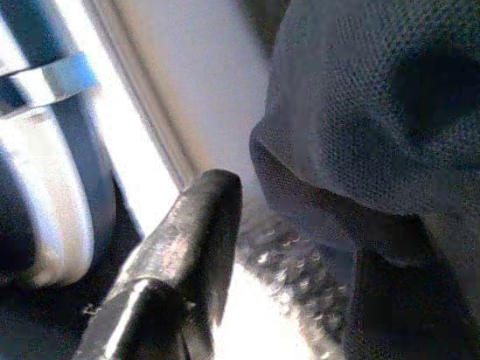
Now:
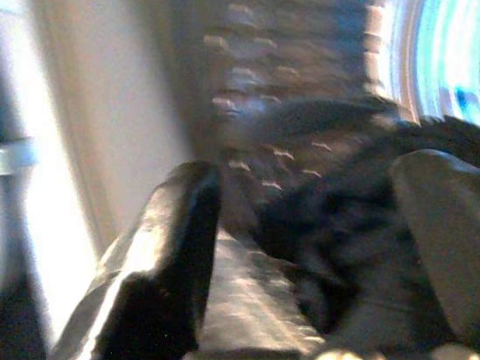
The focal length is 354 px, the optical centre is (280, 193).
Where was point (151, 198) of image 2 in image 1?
on the gripper
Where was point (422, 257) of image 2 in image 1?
on the gripper
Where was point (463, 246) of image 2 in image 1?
on the gripper
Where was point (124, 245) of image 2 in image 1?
on the gripper
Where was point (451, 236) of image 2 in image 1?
on the gripper
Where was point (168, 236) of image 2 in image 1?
on the gripper
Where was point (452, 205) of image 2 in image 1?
on the gripper
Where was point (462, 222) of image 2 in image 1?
on the gripper
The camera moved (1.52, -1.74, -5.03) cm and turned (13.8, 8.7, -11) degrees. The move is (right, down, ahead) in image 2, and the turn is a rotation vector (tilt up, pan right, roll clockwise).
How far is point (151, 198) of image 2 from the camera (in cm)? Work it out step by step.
Match in image 1: it moves with the camera, so can't triangulate
Depth by eye ≈ 7.0 cm
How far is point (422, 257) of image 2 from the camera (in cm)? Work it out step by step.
Match in image 1: it moves with the camera, so can't triangulate
Depth by eye ≈ 8.6 cm
